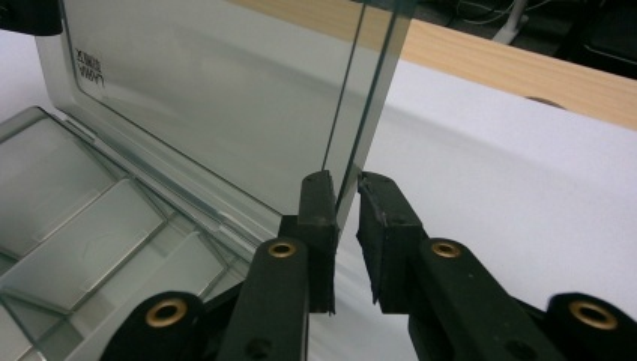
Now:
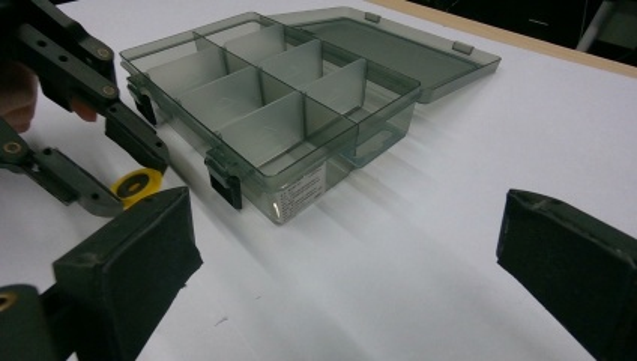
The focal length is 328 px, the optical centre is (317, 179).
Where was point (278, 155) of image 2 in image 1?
out of view
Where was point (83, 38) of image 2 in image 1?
moved
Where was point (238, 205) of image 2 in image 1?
out of view
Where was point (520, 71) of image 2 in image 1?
[469, 130]
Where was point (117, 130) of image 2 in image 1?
moved
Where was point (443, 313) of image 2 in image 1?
out of view
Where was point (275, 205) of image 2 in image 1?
out of view
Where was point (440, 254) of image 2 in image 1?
out of view
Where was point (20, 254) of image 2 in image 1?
out of view
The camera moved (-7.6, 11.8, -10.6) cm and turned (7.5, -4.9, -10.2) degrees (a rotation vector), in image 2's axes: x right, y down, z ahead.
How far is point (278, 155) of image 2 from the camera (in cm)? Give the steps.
Match in image 1: out of view, so can't triangulate
Depth by eye ≈ 22.6 cm
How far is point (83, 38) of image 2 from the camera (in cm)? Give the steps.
Match in image 1: it moved, so can't triangulate
Depth by eye ≈ 17.0 cm
